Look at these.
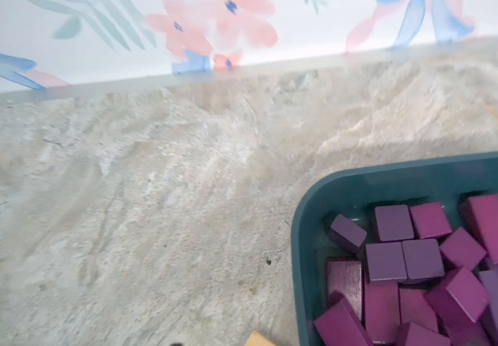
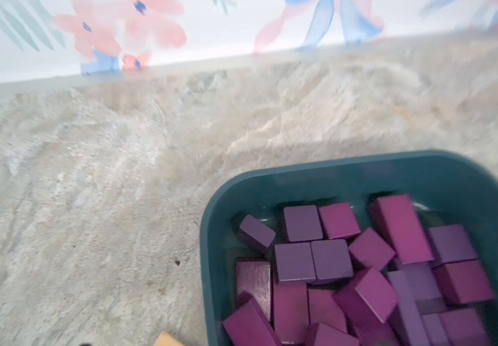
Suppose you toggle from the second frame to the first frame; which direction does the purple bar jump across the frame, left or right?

right

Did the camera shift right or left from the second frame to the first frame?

left

